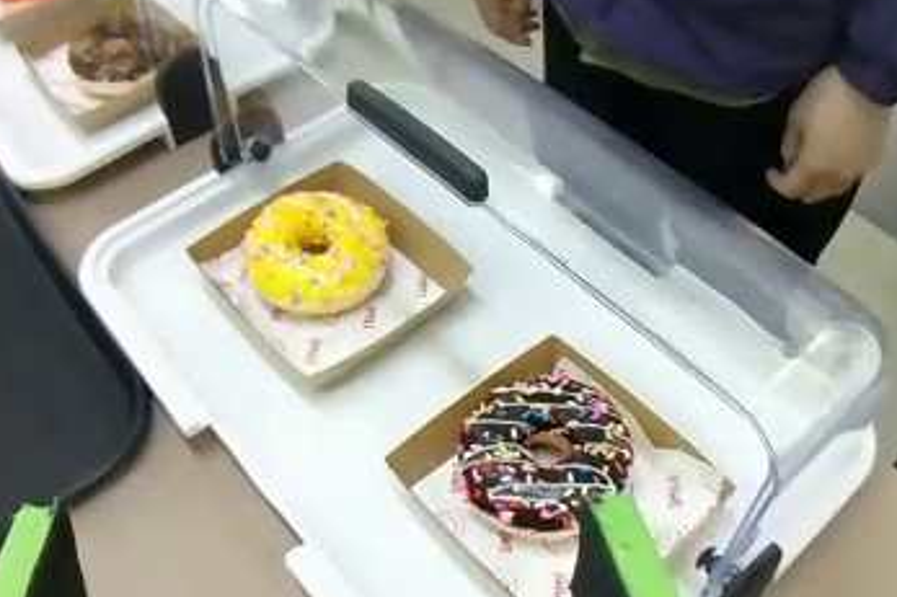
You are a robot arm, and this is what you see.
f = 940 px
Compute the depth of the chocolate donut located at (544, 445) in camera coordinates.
It's 490 millimeters away.
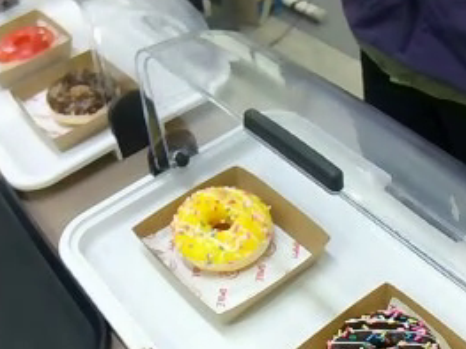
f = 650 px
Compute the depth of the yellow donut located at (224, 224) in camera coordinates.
It's 583 millimeters away.
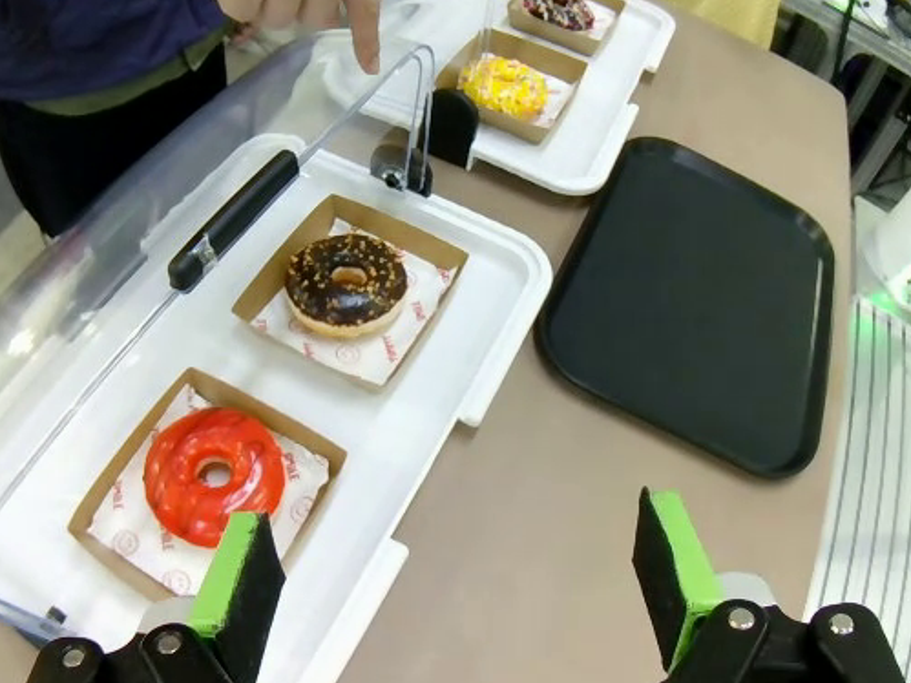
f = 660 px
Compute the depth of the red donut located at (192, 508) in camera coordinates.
It's 385 millimeters away.
